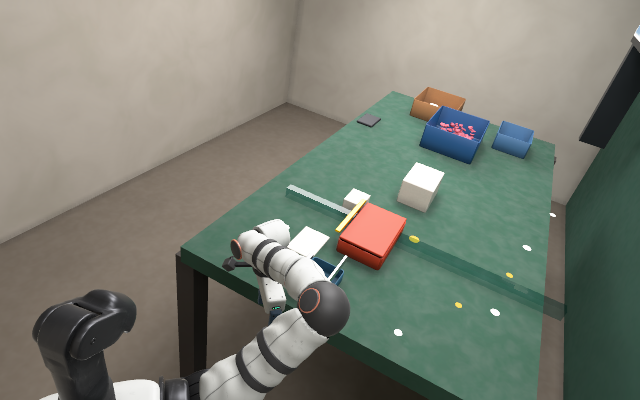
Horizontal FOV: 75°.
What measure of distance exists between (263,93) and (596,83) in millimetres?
2560

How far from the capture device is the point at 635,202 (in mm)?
2035

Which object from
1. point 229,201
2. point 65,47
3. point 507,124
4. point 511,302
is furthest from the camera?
point 229,201

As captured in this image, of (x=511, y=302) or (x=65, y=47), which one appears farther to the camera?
(x=65, y=47)

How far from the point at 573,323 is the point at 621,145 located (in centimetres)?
124.3

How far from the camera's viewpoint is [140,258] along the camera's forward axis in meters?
2.15

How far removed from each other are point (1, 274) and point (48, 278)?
0.664ft

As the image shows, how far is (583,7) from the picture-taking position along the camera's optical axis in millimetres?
2764

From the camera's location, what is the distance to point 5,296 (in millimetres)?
1832

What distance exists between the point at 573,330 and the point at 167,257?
6.892ft

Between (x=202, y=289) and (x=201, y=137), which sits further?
(x=201, y=137)

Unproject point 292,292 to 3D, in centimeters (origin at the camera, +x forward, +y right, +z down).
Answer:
(70.0, -4.6, 15.5)

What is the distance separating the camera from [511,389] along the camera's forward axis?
1006mm

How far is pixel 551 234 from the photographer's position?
2982 mm

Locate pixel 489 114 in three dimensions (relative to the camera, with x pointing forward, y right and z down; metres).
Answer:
(3.333, 1.350, -0.681)

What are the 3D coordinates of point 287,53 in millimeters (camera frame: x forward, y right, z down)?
(3814, -296, -1335)

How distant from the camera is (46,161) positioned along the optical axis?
2.12 m

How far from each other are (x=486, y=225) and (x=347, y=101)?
2.52 m

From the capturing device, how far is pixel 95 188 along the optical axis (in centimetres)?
246.1

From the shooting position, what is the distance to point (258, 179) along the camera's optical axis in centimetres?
293.2

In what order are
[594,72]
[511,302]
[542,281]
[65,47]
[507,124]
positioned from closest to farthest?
[511,302] → [542,281] → [65,47] → [507,124] → [594,72]

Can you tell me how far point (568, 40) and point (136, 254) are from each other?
3081mm

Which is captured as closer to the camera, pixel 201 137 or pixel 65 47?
pixel 65 47
